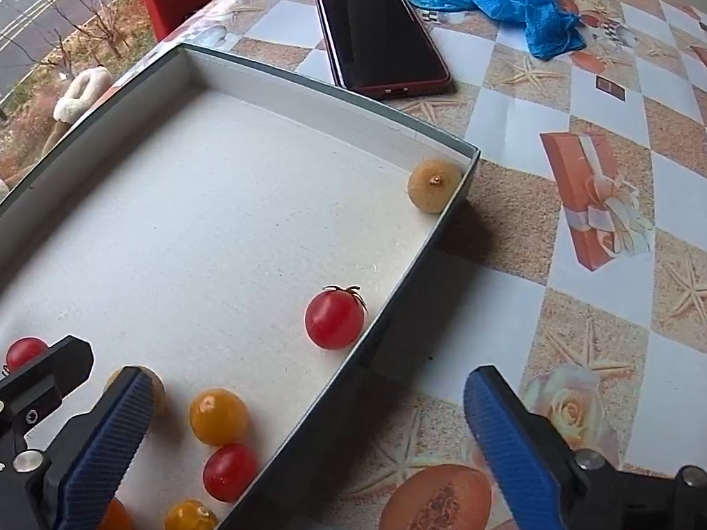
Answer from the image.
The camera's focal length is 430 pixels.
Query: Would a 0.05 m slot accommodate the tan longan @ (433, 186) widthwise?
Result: Yes
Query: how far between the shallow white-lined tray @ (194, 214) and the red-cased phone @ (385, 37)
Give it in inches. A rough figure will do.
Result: 7 in
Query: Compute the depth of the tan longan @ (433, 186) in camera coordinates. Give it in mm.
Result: 185 mm
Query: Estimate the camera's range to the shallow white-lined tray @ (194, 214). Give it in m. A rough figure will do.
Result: 0.22 m
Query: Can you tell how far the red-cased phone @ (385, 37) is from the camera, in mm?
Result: 274 mm
